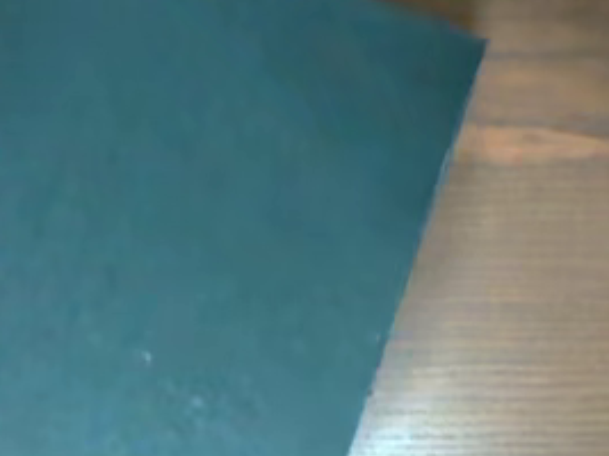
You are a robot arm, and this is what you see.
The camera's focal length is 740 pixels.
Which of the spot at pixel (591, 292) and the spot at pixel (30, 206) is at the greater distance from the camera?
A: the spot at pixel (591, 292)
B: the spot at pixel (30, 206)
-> A: the spot at pixel (591, 292)
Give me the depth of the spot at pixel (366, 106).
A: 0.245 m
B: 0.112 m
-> A: 0.245 m
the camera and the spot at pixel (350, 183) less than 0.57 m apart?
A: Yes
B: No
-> A: Yes
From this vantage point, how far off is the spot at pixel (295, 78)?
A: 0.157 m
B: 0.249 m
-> B: 0.249 m
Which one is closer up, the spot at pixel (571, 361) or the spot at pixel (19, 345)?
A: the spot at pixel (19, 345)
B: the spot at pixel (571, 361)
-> A: the spot at pixel (19, 345)
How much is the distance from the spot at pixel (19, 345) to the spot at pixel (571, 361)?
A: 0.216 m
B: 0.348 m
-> A: 0.216 m
